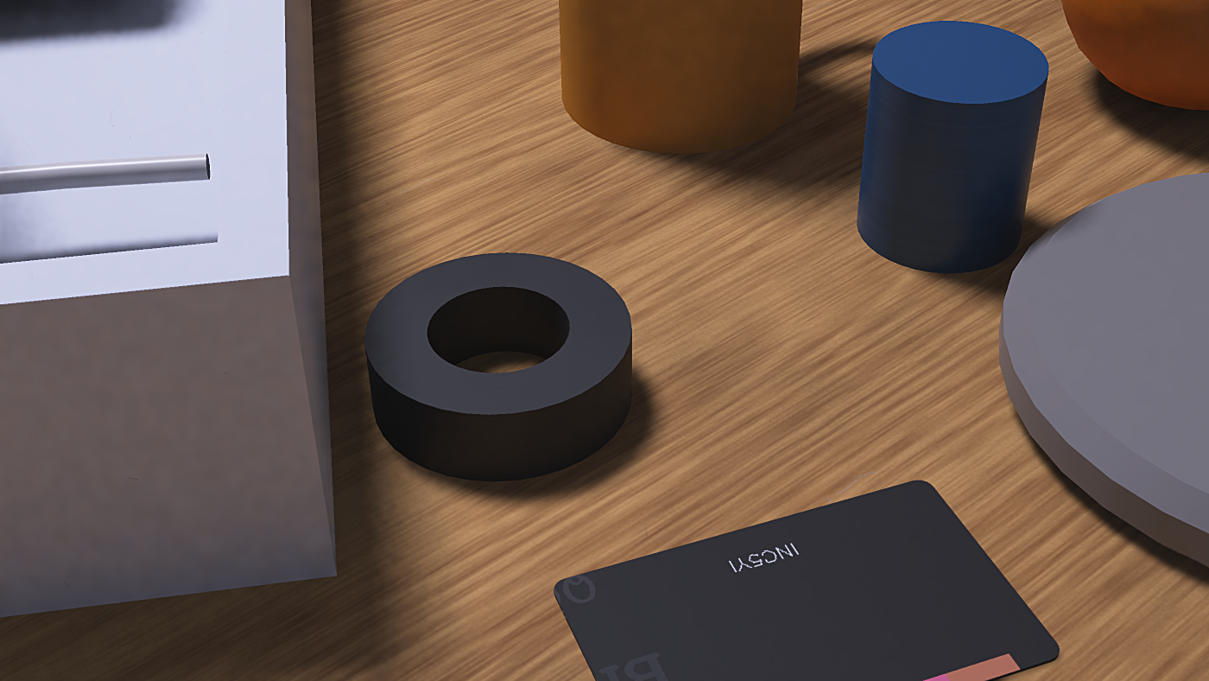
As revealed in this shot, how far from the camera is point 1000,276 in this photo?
416 millimetres

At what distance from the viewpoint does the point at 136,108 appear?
19.03 inches

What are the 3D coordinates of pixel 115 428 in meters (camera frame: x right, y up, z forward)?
(-0.090, -0.016, 0.305)

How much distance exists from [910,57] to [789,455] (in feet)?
0.36

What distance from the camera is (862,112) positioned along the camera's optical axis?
0.48 meters

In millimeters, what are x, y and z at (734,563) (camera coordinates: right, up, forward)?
(26, -45, 336)

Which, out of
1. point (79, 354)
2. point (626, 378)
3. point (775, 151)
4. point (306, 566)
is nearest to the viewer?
point (79, 354)

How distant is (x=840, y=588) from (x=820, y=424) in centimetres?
5.1

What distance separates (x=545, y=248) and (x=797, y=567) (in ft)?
0.42

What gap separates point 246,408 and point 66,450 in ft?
0.11

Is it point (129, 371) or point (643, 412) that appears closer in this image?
point (129, 371)

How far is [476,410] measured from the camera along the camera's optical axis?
0.35 metres

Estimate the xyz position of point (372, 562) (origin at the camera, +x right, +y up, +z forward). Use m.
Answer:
(-0.048, -0.045, 0.339)

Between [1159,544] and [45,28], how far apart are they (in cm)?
37.2

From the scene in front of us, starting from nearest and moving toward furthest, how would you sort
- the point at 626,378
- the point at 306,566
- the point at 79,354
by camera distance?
the point at 79,354 → the point at 306,566 → the point at 626,378

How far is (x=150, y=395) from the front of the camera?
0.30 metres

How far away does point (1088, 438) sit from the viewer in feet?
1.13

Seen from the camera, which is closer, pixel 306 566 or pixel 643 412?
pixel 306 566

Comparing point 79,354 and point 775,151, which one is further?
point 775,151

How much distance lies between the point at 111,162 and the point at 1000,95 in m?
0.22

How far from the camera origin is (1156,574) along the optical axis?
33.4 centimetres

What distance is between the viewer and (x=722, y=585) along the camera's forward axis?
0.33 m

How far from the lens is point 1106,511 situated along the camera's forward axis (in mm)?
348
